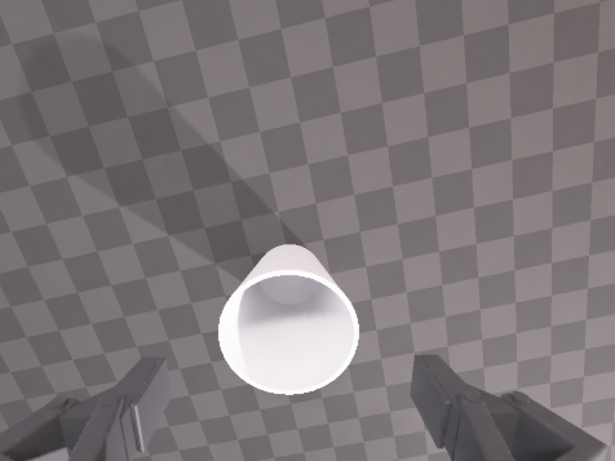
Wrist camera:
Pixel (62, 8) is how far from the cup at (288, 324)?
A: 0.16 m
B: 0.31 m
B

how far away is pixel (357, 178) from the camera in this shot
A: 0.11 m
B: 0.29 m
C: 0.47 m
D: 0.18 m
B

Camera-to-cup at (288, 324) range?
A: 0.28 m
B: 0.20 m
A

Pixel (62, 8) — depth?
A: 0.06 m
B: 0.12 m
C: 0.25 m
C

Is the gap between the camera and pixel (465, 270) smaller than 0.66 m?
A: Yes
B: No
A

